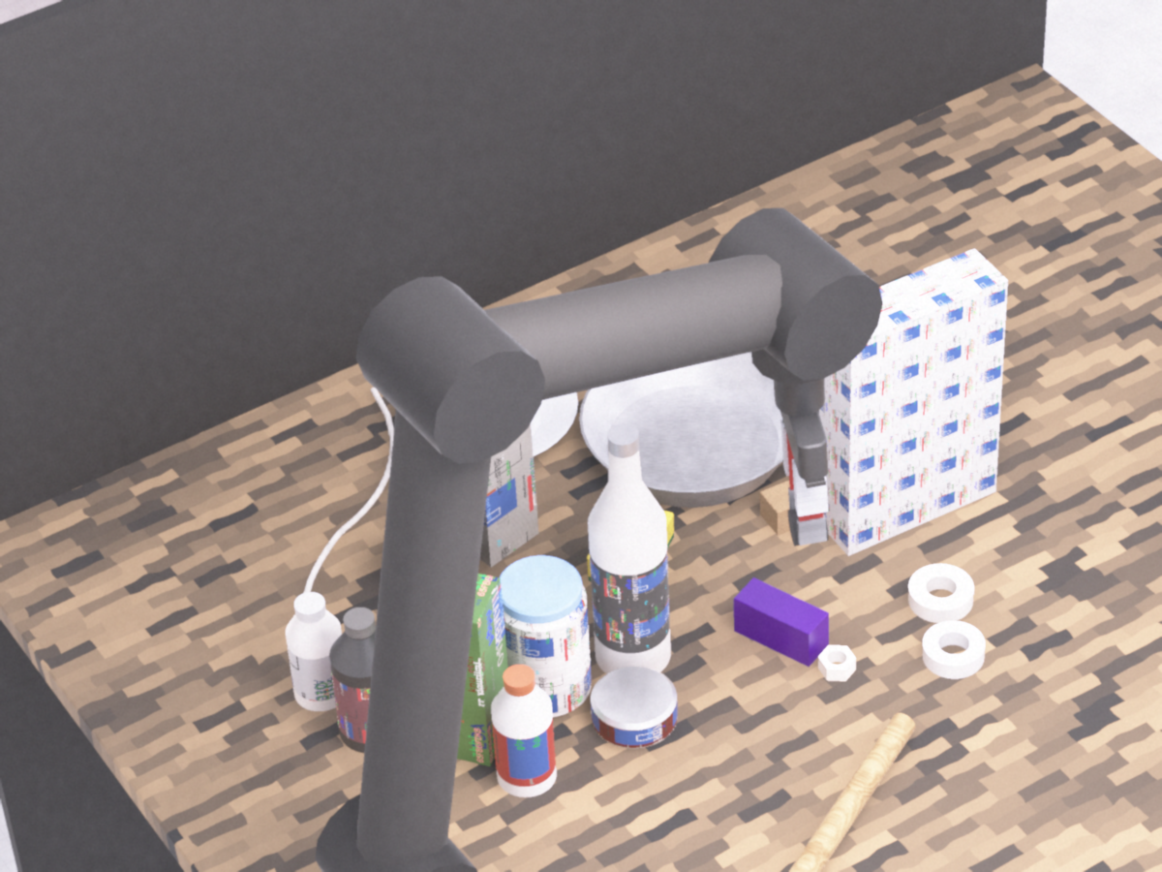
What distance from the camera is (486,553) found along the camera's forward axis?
3499 millimetres

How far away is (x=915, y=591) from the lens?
343.0 cm

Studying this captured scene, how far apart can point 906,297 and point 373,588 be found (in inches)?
24.82

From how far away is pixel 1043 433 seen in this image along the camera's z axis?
3623mm

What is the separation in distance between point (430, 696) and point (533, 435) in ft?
2.621

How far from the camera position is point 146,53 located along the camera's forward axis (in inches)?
131.52

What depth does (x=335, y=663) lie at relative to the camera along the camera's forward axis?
3260 millimetres

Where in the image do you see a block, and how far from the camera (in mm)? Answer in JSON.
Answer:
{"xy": [780, 622], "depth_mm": 3368}

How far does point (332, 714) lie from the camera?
11.039 feet

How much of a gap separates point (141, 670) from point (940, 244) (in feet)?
3.501

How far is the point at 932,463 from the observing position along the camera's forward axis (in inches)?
136.88

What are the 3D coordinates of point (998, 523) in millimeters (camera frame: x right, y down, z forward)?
(436, 91, 3524)

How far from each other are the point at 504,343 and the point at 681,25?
1.135 meters

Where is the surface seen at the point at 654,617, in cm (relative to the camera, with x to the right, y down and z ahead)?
(7.2, 17.9, 333.0)

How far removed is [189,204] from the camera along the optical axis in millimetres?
3484

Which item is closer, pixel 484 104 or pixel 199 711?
pixel 199 711

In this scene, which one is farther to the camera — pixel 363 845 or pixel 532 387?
pixel 363 845

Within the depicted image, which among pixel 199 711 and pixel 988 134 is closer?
pixel 199 711

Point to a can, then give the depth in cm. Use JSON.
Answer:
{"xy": [633, 707], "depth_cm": 330.7}
